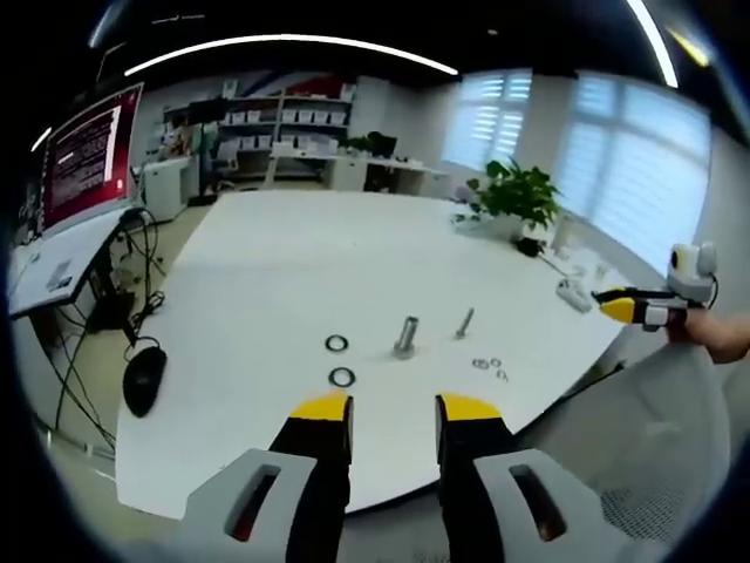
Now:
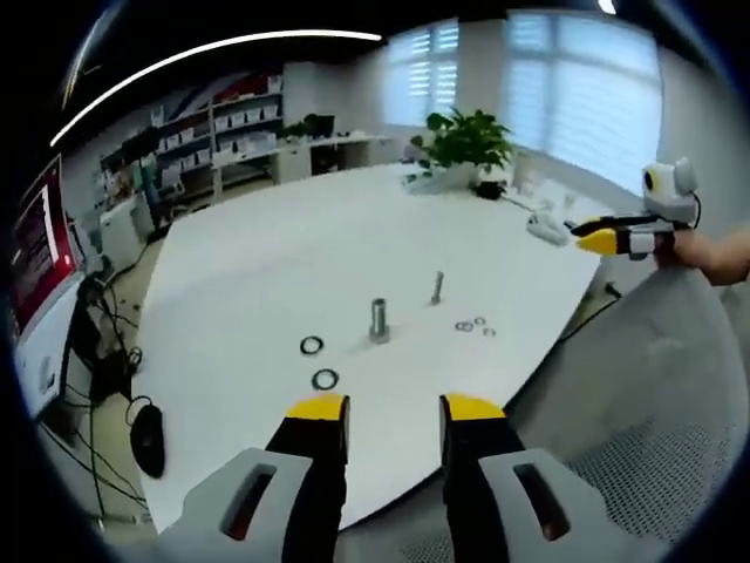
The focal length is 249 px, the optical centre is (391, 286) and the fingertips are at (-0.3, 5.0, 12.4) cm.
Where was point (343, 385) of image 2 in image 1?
[358, 388]
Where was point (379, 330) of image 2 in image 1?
[404, 346]
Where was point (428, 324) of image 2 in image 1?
[448, 353]
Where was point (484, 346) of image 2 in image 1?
[495, 387]
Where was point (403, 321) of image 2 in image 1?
[426, 346]
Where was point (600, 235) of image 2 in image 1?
[620, 302]
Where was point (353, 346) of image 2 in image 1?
[376, 355]
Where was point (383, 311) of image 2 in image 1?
[414, 329]
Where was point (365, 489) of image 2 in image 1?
[366, 486]
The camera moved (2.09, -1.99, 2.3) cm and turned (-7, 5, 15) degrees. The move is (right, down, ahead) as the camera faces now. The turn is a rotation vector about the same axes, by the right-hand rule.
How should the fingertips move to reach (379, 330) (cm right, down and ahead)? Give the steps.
In image 1: (404, 346)
Lens distortion: too large to triangulate
Depth ≈ 33.6 cm
Right of the camera ≈ -1.8 cm
Down from the camera ≈ 6.0 cm
Offset = (right, down, depth) − fingertips = (-1.8, 6.0, 33.6) − (-0.3, 5.0, 12.4) = (-1.5, 1.0, 21.2) cm
Would the fingertips close on that exact spot? no
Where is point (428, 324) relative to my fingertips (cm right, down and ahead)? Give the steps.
In image 1: (448, 353)
Lens distortion: too large to triangulate
Depth ≈ 37.7 cm
Right of the camera = (x − centre x) × depth ÷ focal length = (428 − 391) × 37.7 ÷ 249 = 5.6 cm
Down from the camera = (y − centre y) × depth ÷ focal length = (324 − 286) × 37.7 ÷ 249 = 5.8 cm
Offset = (right, down, depth) − fingertips = (5.6, 5.8, 37.7) − (-0.3, 5.0, 12.4) = (5.9, 0.8, 25.3) cm
Would the fingertips close on that exact spot? no
